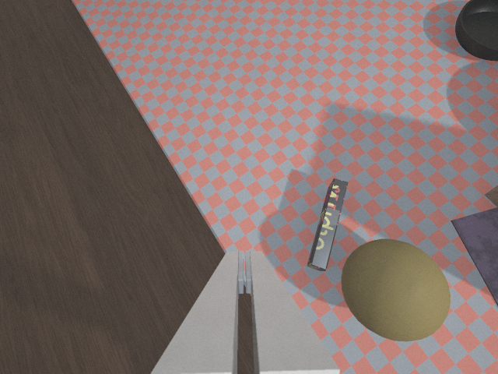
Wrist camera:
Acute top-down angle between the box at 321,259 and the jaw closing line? Around 69 deg.
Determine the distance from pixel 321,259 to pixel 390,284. Around 44mm.
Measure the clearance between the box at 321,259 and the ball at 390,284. Around 9mm.
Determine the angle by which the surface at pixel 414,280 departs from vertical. Around 81 deg.
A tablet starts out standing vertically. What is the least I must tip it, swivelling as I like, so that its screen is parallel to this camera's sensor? Around 70 deg.
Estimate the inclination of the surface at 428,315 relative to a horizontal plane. Around 30 deg.
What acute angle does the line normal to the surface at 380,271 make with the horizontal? Around 54 deg.
